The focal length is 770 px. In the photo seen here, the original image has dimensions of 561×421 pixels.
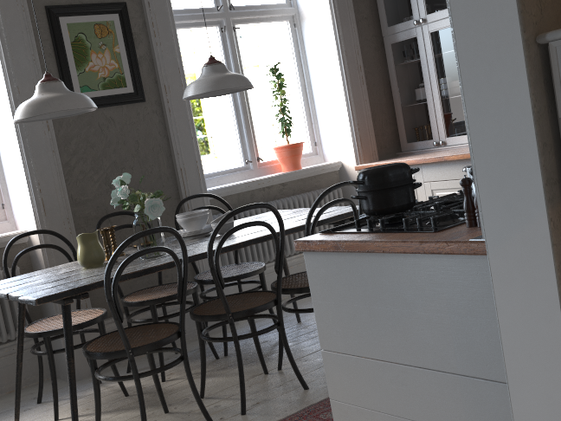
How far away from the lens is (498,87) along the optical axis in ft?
5.41

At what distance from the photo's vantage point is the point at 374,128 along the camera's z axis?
5981 mm

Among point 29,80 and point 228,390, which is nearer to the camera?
point 228,390

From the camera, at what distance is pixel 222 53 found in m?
5.64

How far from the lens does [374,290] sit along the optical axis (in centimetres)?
217

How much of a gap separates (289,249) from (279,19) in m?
1.80

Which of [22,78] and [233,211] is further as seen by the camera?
[22,78]

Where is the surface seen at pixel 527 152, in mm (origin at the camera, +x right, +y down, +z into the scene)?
(521, -123, 1623)

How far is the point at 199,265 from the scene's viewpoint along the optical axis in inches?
195

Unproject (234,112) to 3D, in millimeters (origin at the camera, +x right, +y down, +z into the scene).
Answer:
(-343, -727, 5681)

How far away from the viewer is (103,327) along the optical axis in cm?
392

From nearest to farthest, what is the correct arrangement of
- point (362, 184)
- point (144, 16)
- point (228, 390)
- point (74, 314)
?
point (362, 184), point (228, 390), point (74, 314), point (144, 16)

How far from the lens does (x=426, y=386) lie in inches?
81.9

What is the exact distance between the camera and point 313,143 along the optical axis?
6119 mm

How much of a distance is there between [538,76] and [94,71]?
3.47 metres

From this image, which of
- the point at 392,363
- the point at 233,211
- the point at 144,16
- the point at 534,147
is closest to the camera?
the point at 534,147

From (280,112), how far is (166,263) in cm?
272

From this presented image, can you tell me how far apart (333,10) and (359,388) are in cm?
398

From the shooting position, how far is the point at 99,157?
15.1 feet

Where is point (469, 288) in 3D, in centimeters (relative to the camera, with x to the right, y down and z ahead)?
(47, 19, 189)

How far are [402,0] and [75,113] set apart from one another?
9.94 ft

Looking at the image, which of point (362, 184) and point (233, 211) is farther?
point (233, 211)

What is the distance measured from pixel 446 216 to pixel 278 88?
12.2 feet
